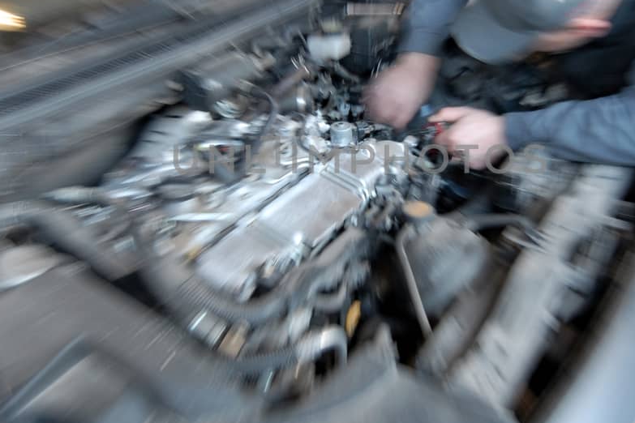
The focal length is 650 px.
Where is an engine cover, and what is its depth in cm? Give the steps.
Pixel: (298, 218)
Endpoints: (208, 283), (400, 143)
Apparent size = sqrt((400 - 208)^2 + (283 - 143)^2) = 238 px
True size: about 30.5 cm
Distance = focal length * true size / apparent size = 650 * 30.5 / 238 = 83.3 cm
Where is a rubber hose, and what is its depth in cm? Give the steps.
Pixel: (227, 306)
Endpoints: (149, 293), (360, 247)
Apparent size = sqrt((360 - 149)^2 + (293 - 247)^2) = 216 px
True size: about 24.1 cm
Distance = focal length * true size / apparent size = 650 * 24.1 / 216 = 72.5 cm
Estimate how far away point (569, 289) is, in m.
0.766
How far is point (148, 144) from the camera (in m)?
0.947
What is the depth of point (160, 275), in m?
0.736
